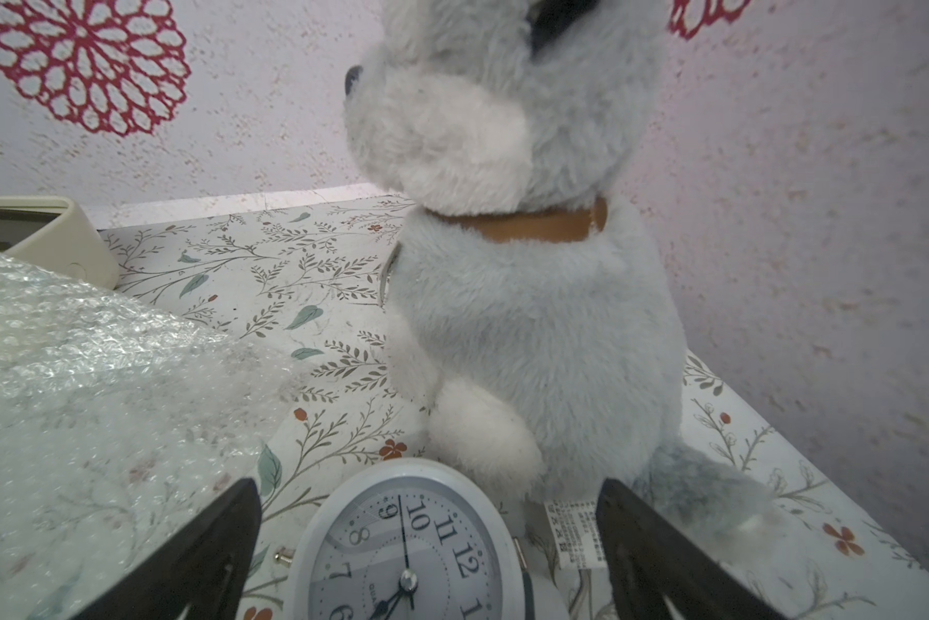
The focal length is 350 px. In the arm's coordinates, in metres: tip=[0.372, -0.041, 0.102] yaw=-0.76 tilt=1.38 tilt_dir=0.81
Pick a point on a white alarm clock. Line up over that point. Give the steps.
White alarm clock: pixel (405, 552)
Spot straight below the gripper: (433, 574)
Offset right in the image ≈ -0.010 m
Offset up in the image ≈ 0.005 m
Image right, in the arm's axes = (cos(yaw), sin(yaw)) = (cos(-0.76), sin(-0.76)) = (0.725, -0.689)
Image up, in the arm's axes = (-sin(yaw), cos(yaw)) = (0.689, 0.725)
Move = offset right · image right + offset up · image up = -0.010 · (0.725, -0.689) + 0.005 · (0.689, 0.725) = (-0.004, 0.011) m
Target = tip + move = (0.372, -0.041) + (-0.004, 0.011) = (0.368, -0.030) m
Length of the move = √((-0.004)² + 0.011²) = 0.012 m
Lined up before the move (within 0.02 m)? 0.012 < 0.02, so yes
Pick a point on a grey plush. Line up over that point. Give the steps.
Grey plush: pixel (528, 322)
Spot straight below the gripper: (433, 574)
Offset right in the image ≈ 0.036 m
Offset up in the image ≈ 0.054 m
Image right, in the arm's axes = (cos(yaw), sin(yaw)) = (cos(-0.76), sin(-0.76)) = (0.725, -0.689)
Image up, in the arm's axes = (-sin(yaw), cos(yaw)) = (0.689, 0.725)
Move = offset right · image right + offset up · image up = 0.036 · (0.725, -0.689) + 0.054 · (0.689, 0.725) = (0.063, 0.014) m
Target = tip + move = (0.372, -0.041) + (0.063, 0.014) = (0.435, -0.027) m
Length of the move = √(0.063² + 0.014²) = 0.065 m
Lined up before the move (within 0.02 m)? 0.065 ≥ 0.02, so no
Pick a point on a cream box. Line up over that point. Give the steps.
Cream box: pixel (61, 236)
Spot straight below the gripper: (433, 574)
Offset right in the image ≈ -0.270 m
Offset up in the image ≈ 0.179 m
Image right, in the arm's axes = (cos(yaw), sin(yaw)) = (cos(-0.76), sin(-0.76)) = (0.725, -0.689)
Image up, in the arm's axes = (-sin(yaw), cos(yaw)) = (0.689, 0.725)
Move = offset right · image right + offset up · image up = -0.270 · (0.725, -0.689) + 0.179 · (0.689, 0.725) = (-0.072, 0.316) m
Target = tip + move = (0.372, -0.041) + (-0.072, 0.316) = (0.300, 0.275) m
Length of the move = √((-0.072)² + 0.316²) = 0.324 m
Lined up before the move (within 0.02 m)? 0.324 ≥ 0.02, so no
